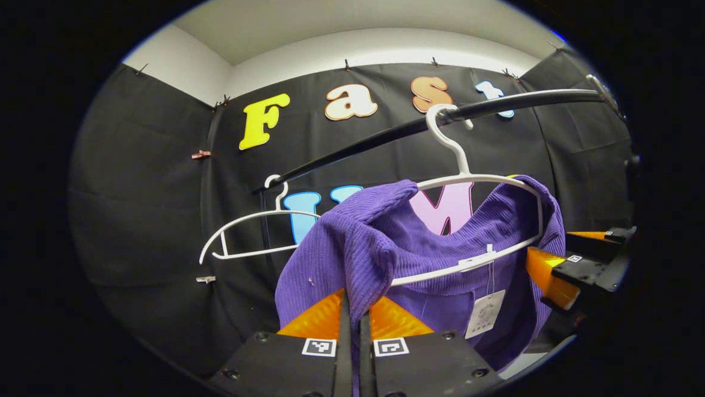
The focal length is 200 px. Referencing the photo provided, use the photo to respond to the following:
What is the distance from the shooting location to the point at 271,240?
0.749 meters

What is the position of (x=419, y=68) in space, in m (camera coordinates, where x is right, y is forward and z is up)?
(0.369, 0.785, 0.818)

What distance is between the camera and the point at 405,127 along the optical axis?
0.202 meters

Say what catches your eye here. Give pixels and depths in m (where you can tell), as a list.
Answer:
- white hanger [469,178]
- purple ribbed sweater [390,238]
- paper tag [485,314]: 0.169 m
- black rail [390,134]: 0.217 m

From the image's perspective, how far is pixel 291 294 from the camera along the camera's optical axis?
136 mm

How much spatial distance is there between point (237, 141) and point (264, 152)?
20.6 centimetres

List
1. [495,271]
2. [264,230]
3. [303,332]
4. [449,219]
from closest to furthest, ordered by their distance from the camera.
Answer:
[303,332]
[495,271]
[264,230]
[449,219]

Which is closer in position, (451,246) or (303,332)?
(303,332)

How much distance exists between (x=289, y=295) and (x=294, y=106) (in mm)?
948

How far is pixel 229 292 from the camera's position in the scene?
72.1cm

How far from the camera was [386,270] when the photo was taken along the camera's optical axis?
112 mm

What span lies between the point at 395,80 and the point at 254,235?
1090 mm

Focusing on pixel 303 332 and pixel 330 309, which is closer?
pixel 303 332

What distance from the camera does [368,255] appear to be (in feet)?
0.392

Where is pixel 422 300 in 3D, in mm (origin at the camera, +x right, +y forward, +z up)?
(74, 168, -122)

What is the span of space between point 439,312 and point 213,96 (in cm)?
202.9

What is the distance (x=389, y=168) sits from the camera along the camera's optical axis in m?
0.729

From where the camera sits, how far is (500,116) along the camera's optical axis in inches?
26.65
